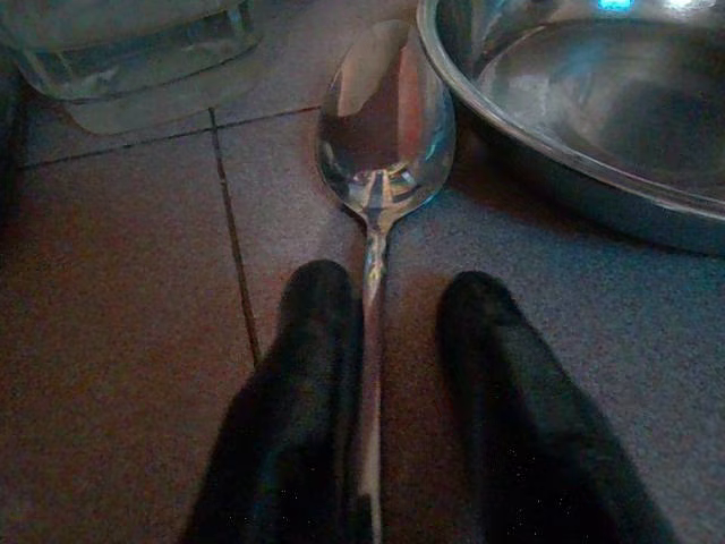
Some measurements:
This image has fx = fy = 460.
**Question:** How far away does pixel (538, 248) sit from the point where this was shot in meters? Just the number.
**Answer:** 0.119

**Question:** Give me the depth of pixel (683, 325). Measure in meters. Just the number.
**Answer:** 0.107

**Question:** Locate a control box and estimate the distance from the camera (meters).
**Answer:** No control box visible.

**Question:** From the camera, how far is the spoon at (383, 135) in meters? Just the number.
**Answer:** 0.127

